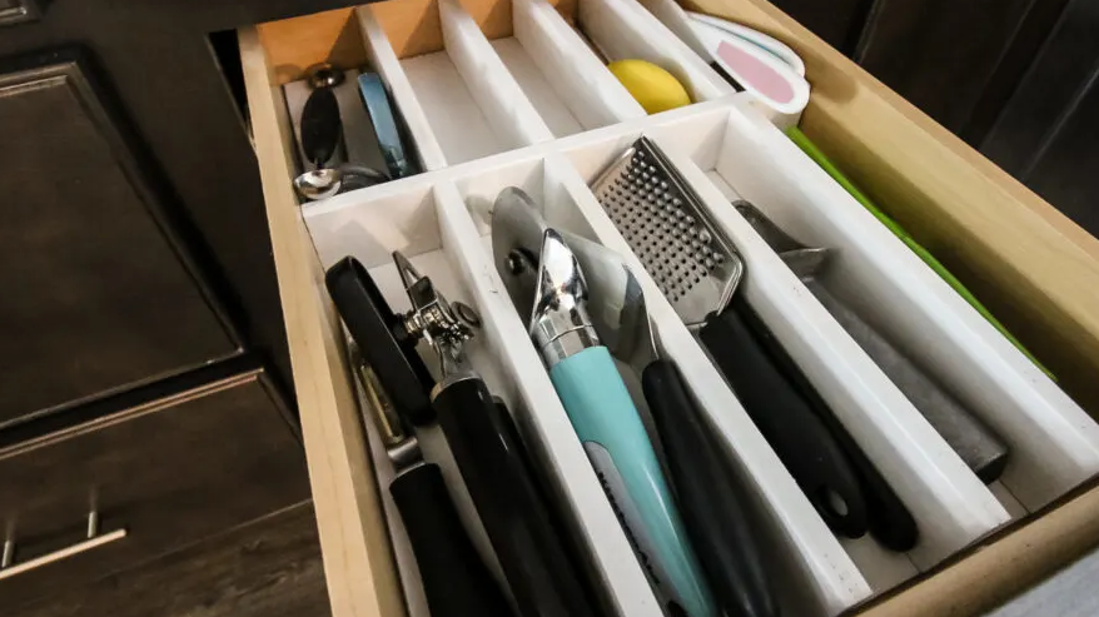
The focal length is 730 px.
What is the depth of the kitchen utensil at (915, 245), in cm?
51.0
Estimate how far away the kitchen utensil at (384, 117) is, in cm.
57.7
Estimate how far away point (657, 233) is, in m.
0.504
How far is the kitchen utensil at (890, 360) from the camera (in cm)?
43.2
